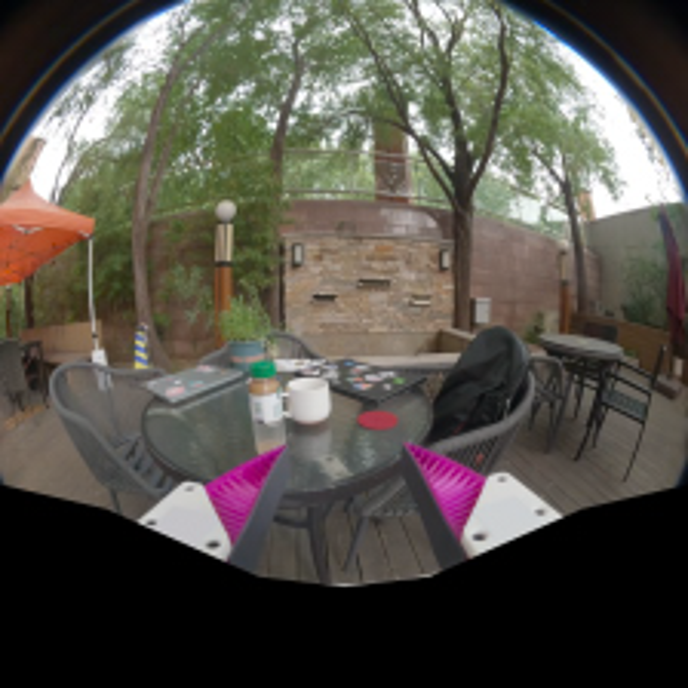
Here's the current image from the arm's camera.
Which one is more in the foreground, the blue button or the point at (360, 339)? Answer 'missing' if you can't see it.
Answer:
missing
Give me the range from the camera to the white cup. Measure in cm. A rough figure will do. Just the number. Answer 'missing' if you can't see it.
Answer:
53
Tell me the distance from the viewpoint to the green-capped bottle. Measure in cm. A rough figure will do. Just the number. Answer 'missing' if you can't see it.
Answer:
40
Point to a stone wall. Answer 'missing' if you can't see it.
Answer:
(376, 277)
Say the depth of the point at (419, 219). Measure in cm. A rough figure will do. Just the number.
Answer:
376
